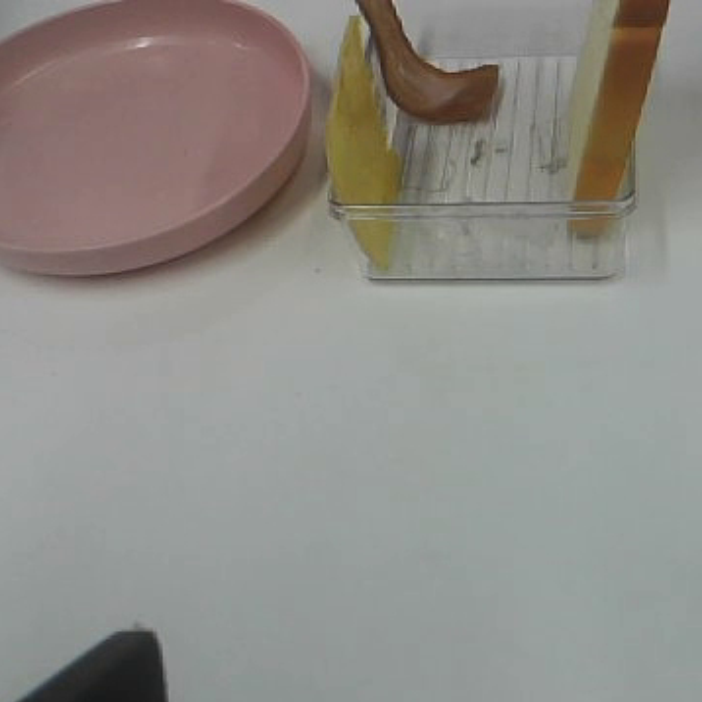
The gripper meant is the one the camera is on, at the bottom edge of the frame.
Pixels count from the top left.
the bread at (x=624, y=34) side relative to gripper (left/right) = right
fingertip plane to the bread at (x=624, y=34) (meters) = 0.301
